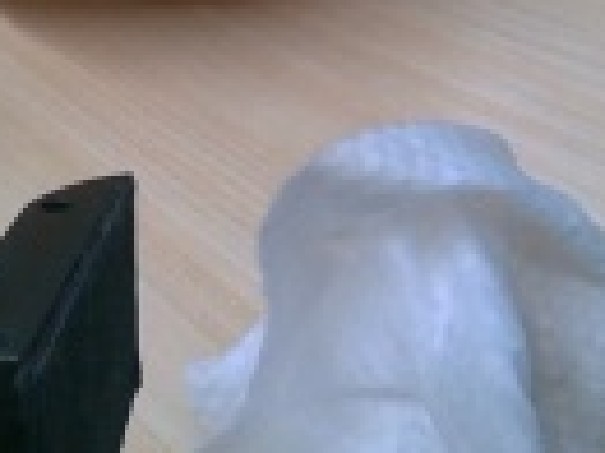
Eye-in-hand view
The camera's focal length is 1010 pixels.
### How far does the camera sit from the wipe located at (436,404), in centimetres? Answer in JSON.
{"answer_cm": 12.9}

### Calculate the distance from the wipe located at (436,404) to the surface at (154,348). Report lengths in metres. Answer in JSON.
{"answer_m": 0.069}

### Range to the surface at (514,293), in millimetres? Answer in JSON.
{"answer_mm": 141}

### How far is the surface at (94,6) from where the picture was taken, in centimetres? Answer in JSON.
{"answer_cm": 24.6}

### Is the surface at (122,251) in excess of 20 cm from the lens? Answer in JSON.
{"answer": false}

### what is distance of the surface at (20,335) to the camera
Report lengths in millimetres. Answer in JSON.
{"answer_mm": 73}

